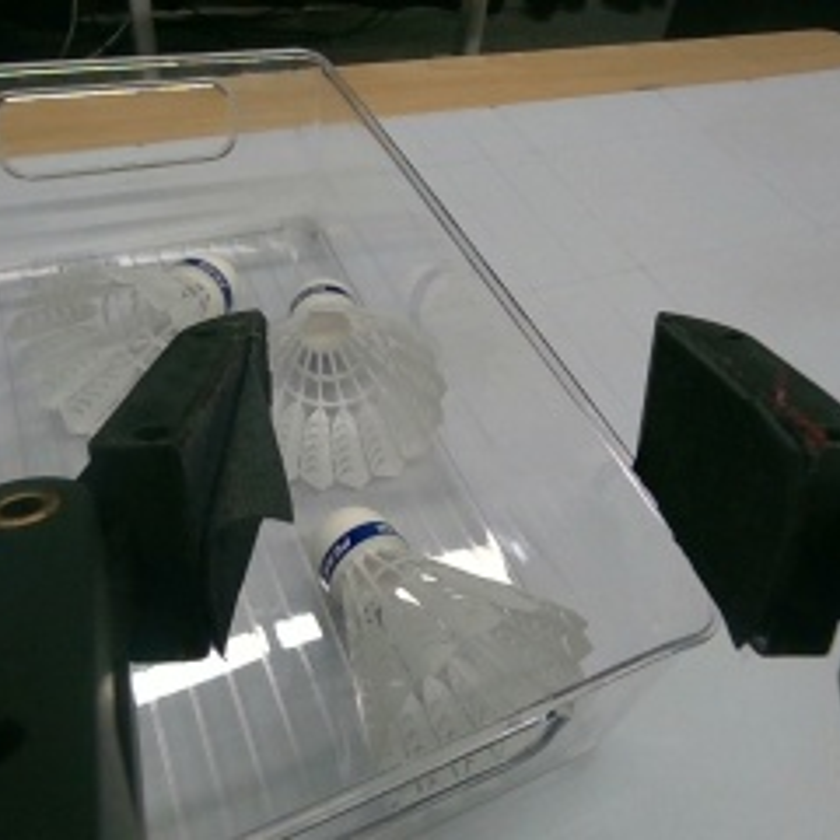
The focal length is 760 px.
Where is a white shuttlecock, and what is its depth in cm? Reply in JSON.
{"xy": [355, 376], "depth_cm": 26.9}
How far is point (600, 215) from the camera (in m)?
0.383
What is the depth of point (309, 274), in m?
0.321
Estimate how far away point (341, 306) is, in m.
0.266
